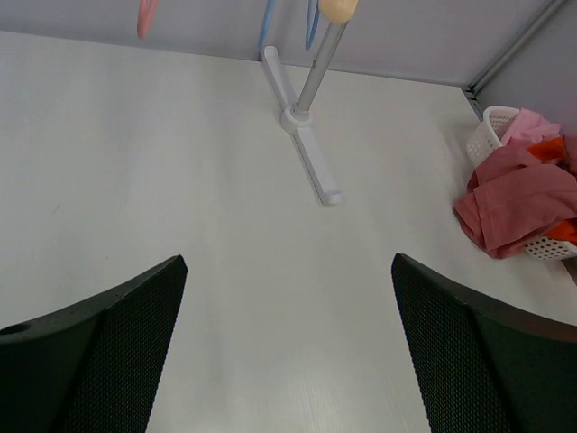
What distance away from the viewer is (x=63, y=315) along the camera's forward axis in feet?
0.279

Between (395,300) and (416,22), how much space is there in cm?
59.6

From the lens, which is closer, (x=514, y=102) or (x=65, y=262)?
(x=65, y=262)

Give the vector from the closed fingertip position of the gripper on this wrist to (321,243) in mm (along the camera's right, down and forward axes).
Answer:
(49, 20, 405)

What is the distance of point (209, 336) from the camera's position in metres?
0.436

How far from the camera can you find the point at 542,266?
689 millimetres

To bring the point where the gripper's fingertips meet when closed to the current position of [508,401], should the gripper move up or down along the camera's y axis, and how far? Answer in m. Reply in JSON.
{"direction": "down", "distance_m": 0.019}

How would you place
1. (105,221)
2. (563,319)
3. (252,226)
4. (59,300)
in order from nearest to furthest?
(59,300), (105,221), (252,226), (563,319)

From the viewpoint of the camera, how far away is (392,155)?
708 millimetres

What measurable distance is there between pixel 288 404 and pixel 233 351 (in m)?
0.093

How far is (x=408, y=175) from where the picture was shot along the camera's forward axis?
0.694 meters

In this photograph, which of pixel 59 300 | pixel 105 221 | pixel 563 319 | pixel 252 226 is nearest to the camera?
pixel 59 300

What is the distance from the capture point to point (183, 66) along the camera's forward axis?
0.646 meters

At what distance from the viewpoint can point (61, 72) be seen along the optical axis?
55.5 centimetres

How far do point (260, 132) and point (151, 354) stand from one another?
54.9 cm

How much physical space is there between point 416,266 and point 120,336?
0.320 feet

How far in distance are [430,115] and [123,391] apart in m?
0.863

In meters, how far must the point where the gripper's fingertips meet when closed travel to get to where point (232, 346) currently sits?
0.331

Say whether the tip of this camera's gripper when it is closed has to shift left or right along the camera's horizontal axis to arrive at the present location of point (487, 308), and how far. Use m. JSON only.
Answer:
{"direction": "right", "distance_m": 0.051}

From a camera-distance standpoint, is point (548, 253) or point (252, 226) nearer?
point (252, 226)

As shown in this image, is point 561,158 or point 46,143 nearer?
point 46,143

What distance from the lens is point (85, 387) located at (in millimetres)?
77

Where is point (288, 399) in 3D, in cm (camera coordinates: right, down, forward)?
(-0.4, 22.1, 43.0)

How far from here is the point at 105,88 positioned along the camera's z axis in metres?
0.567

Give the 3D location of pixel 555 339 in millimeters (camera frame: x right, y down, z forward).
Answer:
(48, 22, 63)

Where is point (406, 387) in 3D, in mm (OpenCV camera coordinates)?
(158, 232, 483)

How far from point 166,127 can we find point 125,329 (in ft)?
1.736
